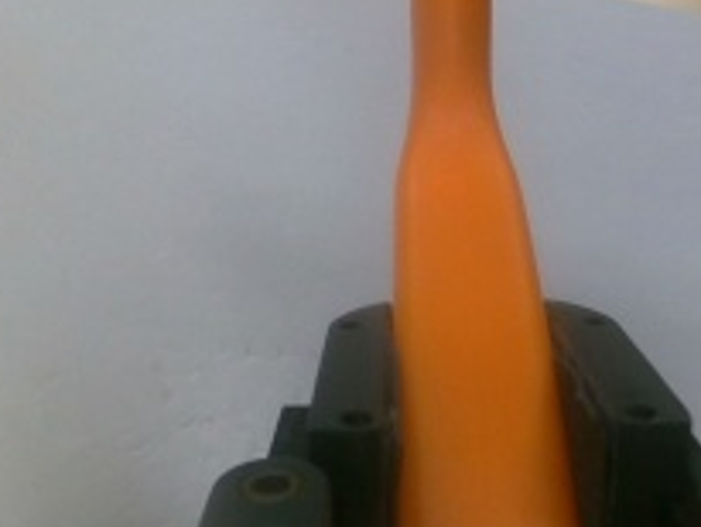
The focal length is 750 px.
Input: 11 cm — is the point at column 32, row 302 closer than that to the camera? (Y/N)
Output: N.
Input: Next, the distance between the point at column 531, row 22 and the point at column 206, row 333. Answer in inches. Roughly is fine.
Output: Roughly 8 in in a straight line.
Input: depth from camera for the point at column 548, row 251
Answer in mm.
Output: That's 214 mm.
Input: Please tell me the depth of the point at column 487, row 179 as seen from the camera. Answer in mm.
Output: The point at column 487, row 179 sits about 124 mm away.
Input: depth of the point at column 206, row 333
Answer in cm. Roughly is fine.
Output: Depth: 19 cm.
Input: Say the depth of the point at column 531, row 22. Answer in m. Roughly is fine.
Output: Around 0.30 m.
